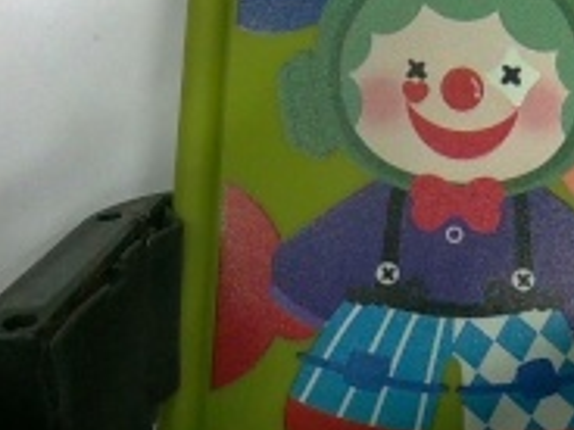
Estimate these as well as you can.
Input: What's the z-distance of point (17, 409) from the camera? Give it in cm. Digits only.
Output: 6.4
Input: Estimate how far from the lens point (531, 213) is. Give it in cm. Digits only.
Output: 7.9
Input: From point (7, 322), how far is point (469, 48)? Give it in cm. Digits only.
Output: 5.9
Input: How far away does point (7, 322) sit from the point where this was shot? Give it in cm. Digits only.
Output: 6.6
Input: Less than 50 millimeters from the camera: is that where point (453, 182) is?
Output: no
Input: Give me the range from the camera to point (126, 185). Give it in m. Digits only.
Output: 0.106
